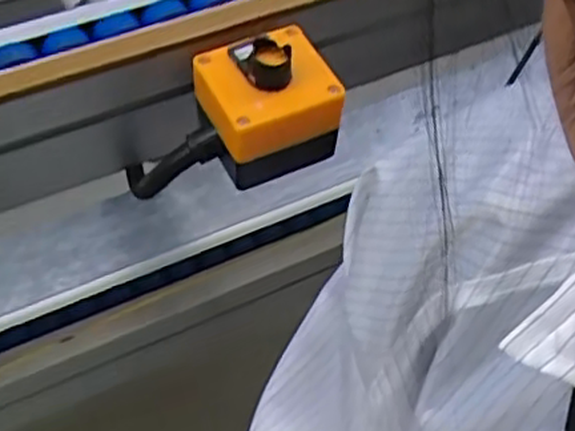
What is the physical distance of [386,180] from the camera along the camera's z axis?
0.302 metres

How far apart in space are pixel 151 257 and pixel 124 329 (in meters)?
0.111

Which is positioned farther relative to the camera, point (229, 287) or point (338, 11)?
point (229, 287)

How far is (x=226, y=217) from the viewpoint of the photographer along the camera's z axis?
0.868 m

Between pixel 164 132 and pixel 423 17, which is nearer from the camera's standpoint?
pixel 164 132

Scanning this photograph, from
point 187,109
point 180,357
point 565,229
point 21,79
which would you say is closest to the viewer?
point 565,229

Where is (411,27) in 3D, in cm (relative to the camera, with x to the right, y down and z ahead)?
(10.5, -15.9, 63.4)

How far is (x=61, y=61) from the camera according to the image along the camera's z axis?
497 millimetres

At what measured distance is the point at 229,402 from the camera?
1281mm

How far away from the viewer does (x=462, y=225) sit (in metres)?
0.268

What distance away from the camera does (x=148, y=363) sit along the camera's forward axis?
2.773 ft

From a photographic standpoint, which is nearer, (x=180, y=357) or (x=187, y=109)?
(x=187, y=109)

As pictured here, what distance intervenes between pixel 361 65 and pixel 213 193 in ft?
1.122

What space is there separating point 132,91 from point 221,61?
67mm

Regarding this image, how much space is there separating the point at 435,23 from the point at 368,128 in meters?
0.336

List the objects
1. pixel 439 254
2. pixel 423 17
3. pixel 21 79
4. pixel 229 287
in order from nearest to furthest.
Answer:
pixel 439 254 < pixel 21 79 < pixel 423 17 < pixel 229 287

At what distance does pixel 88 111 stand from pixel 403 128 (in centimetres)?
57.0

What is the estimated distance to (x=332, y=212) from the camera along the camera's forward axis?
35.25 inches

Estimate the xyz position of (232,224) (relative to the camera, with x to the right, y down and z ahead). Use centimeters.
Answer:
(-6.4, 1.0, 86.4)

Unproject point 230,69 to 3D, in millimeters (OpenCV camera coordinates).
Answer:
(-37, -96, 494)

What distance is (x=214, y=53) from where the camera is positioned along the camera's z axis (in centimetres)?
50.0

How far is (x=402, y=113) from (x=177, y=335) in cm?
42.0

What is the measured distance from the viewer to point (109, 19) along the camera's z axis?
0.557 m
